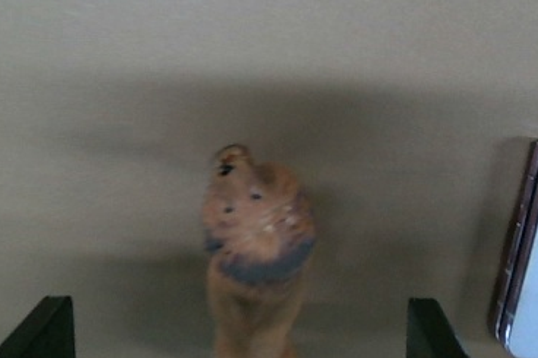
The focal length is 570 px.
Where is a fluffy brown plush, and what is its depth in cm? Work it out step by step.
Pixel: (255, 208)
Edges: (207, 286), (302, 279)
Apparent size = √((302 − 207)² + (286 − 279)²) = 95 px
Physical size ≈ 2.8 cm
Depth = focal length × physical size ÷ apparent size = 570 × 2.8 ÷ 95 = 16.8 cm
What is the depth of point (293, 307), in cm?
17.6
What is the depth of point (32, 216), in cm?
21.8
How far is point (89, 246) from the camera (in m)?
0.221
